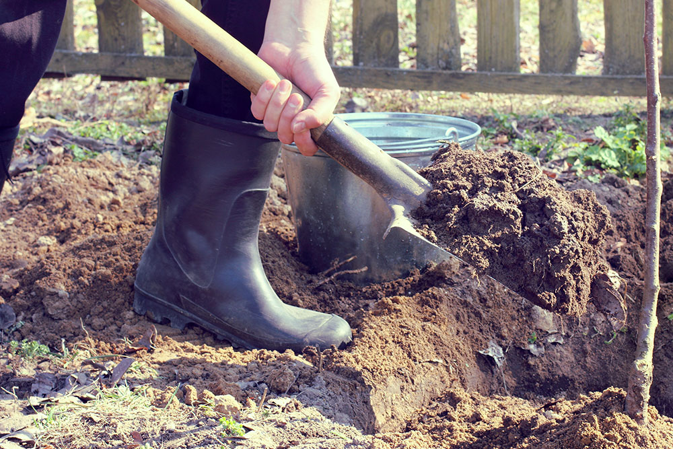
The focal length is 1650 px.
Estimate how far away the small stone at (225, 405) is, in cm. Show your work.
Edge pixels: (214, 406), (241, 406)
Actual size ≈ 3.1 cm
Apparent size = 241 - 214 = 27 px
Distance from the camera = focal length · actual size / apparent size = 1650 · 3.1 / 27 = 189.4 cm
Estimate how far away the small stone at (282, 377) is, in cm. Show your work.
Edge pixels: (271, 390), (291, 369)
Actual size ≈ 3.4 cm
Apparent size = √((291 - 271)² + (390 - 369)²) = 29 px
Distance from the camera = focal length · actual size / apparent size = 1650 · 3.4 / 29 = 193.4 cm
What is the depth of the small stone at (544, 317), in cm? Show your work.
Edge pixels: (533, 306), (556, 332)
Actual size ≈ 4.5 cm
Apparent size = √((556 - 533)² + (332 - 306)²) = 35 px
Distance from the camera = focal length · actual size / apparent size = 1650 · 4.5 / 35 = 212.1 cm
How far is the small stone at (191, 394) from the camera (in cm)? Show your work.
Edge pixels: (190, 385), (190, 405)
Actual size ≈ 2.4 cm
Apparent size = 405 - 385 = 20 px
Distance from the camera = focal length · actual size / apparent size = 1650 · 2.4 / 20 = 198.0 cm
